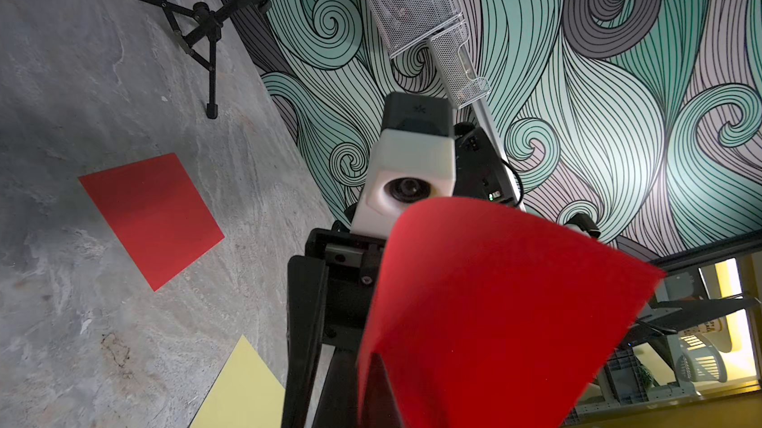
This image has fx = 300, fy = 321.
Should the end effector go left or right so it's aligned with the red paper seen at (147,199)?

left

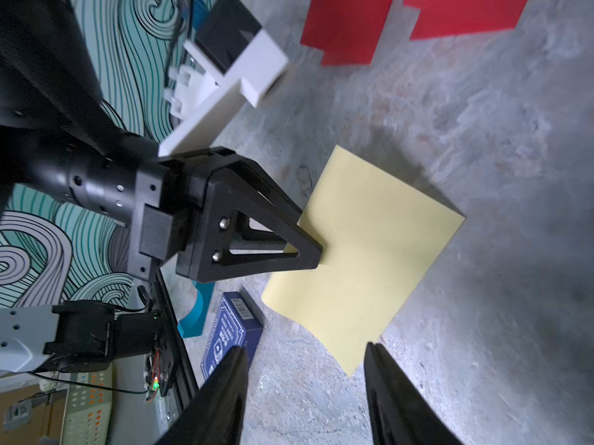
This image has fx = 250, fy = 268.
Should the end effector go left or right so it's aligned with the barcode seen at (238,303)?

left

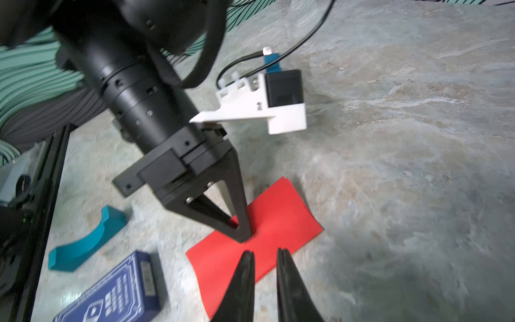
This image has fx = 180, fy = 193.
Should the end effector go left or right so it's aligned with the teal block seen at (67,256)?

left

